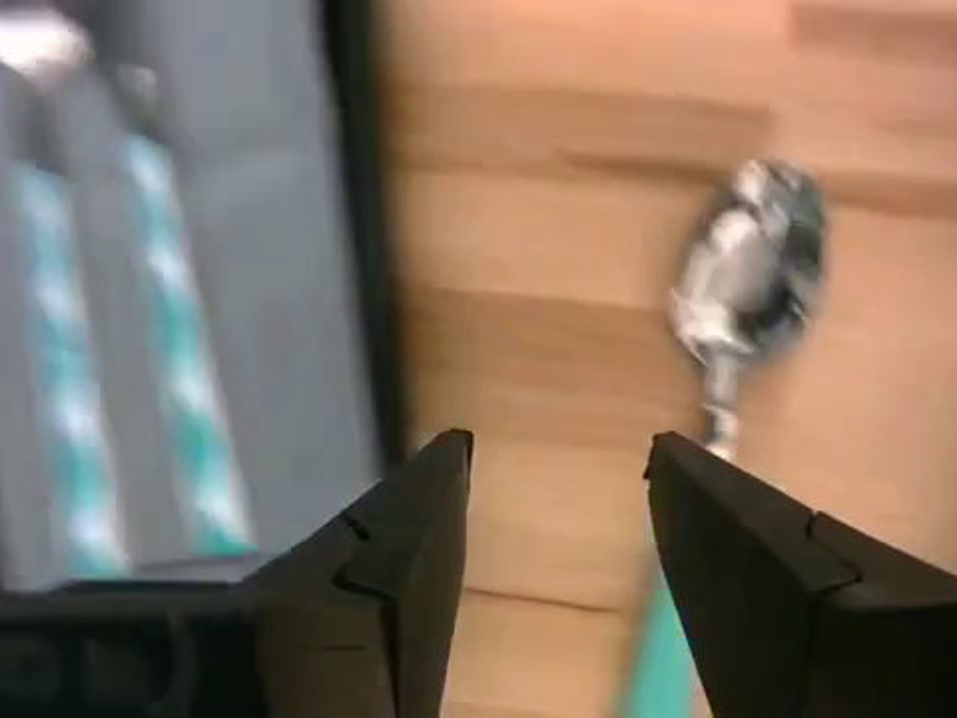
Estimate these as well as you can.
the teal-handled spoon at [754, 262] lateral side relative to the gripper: Right
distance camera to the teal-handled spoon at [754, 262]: 174 millimeters
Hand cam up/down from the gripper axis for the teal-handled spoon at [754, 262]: Up
